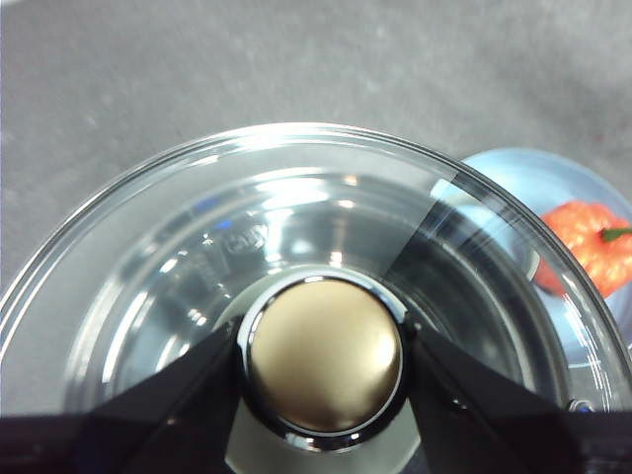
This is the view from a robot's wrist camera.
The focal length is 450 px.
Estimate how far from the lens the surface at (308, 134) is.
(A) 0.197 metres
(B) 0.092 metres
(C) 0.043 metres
(A)

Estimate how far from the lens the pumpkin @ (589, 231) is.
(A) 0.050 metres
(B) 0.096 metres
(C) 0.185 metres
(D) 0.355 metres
(D)

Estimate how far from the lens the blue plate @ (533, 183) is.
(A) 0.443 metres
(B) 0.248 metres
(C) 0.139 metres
(A)

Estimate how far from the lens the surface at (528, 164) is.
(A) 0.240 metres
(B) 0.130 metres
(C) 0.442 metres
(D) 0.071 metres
(C)

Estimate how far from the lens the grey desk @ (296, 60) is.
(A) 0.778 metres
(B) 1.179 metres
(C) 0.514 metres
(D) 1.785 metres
(C)

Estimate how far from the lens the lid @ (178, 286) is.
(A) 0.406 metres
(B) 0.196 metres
(B)

